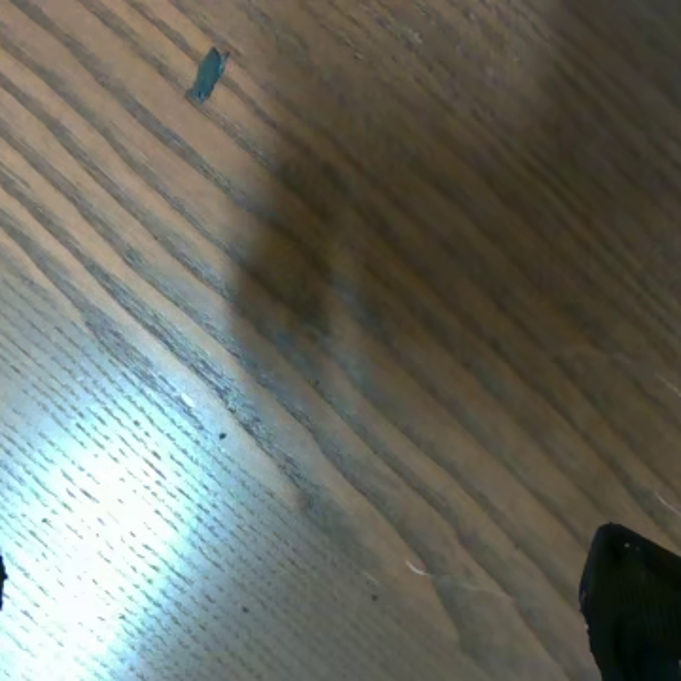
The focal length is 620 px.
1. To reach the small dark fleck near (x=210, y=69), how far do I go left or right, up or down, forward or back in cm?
1.8 centimeters left, then 6.6 centimeters up, then 10.8 centimeters forward
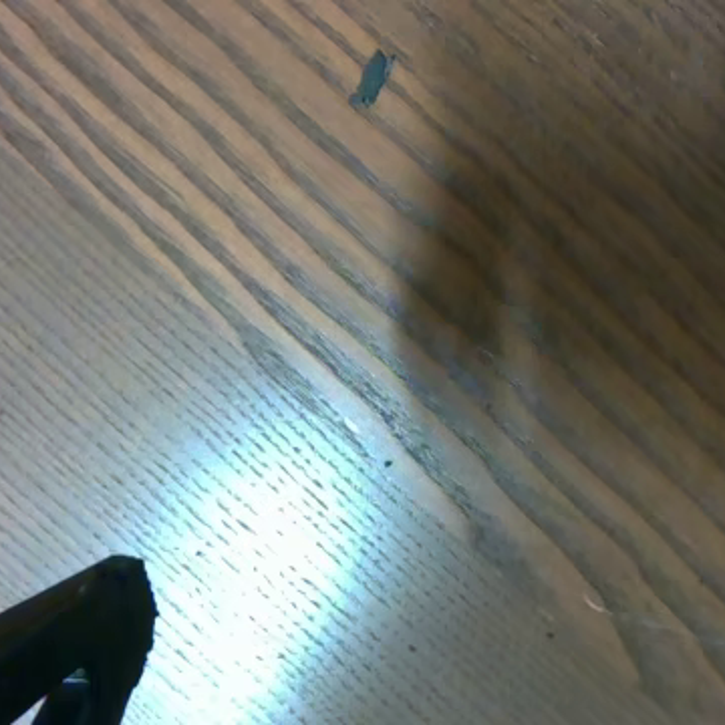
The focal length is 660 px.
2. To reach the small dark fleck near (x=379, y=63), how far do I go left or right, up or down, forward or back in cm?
1.7 centimeters left, then 6.8 centimeters up, then 10.9 centimeters forward
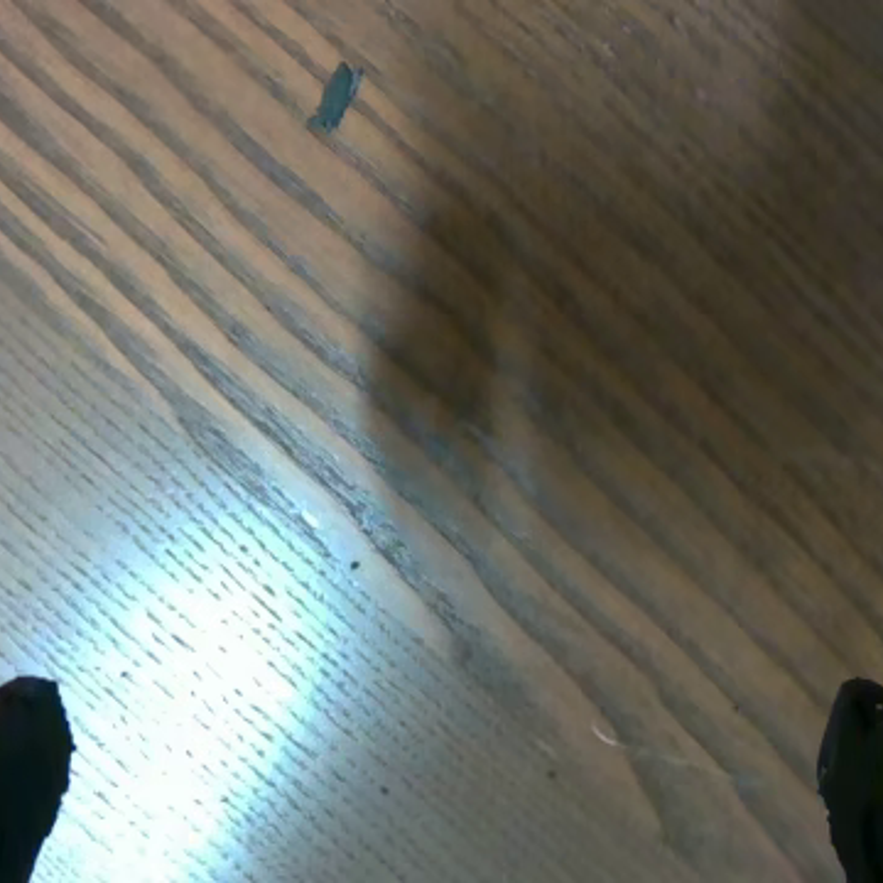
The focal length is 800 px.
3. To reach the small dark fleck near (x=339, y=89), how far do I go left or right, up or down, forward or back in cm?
1.8 centimeters left, then 6.6 centimeters up, then 10.8 centimeters forward
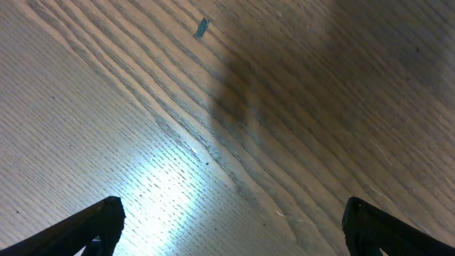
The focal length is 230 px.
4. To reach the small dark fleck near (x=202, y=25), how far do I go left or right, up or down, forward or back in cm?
1.8 centimeters left, then 6.6 centimeters up, then 10.8 centimeters forward
